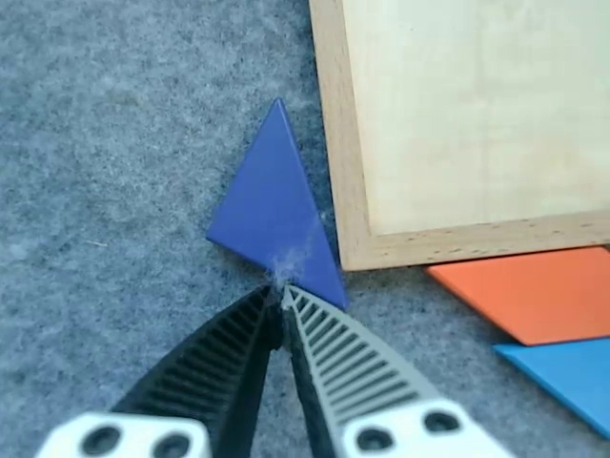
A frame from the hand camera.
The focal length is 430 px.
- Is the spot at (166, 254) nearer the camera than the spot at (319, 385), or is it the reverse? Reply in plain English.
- the spot at (319, 385)
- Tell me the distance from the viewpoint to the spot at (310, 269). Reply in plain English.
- The spot at (310, 269) sits about 12.0 centimeters away.
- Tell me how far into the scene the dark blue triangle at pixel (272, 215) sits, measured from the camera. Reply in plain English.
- The dark blue triangle at pixel (272, 215) sits about 12.2 centimeters away.
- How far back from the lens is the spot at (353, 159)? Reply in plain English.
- Somewhere near 12.5 centimeters.
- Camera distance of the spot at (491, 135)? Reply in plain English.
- Roughly 12.5 centimeters.
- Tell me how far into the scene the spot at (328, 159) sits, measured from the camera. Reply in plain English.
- It's 12.7 centimeters away.
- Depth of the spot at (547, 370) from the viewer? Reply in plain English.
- The depth is 11.2 centimeters.
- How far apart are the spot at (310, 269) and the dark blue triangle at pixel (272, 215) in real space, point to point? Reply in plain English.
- approx 1.9 centimeters
